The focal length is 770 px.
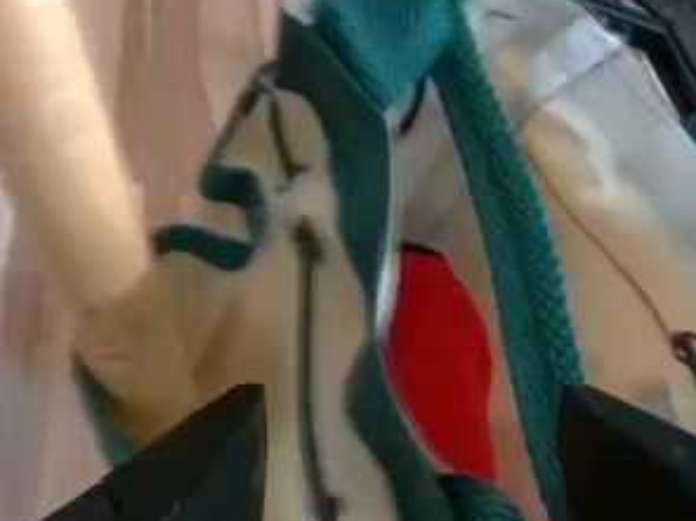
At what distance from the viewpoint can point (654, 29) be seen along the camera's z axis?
551 millimetres

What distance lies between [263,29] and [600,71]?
23.1 centimetres

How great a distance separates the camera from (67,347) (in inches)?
9.37

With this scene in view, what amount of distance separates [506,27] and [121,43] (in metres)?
0.206

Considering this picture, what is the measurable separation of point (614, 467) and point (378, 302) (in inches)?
1.74

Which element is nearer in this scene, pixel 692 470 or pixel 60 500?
pixel 692 470

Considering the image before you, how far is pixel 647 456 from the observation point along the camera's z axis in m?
0.080

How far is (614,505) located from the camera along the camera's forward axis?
8.7cm

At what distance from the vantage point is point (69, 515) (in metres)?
0.068

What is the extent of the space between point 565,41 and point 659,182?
42 mm

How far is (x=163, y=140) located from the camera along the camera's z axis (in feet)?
1.012

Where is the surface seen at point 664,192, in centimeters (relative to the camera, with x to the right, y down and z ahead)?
(7.2, -1.6, 17.3)

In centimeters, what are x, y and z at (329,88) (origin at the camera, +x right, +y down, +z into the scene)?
(-0.3, -3.1, 13.7)

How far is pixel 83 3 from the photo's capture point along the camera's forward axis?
0.337 metres

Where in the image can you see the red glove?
(437, 366)

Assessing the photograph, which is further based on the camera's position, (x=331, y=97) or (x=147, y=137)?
(x=147, y=137)

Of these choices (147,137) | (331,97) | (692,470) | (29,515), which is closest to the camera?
(692,470)

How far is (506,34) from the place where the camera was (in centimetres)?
18.2
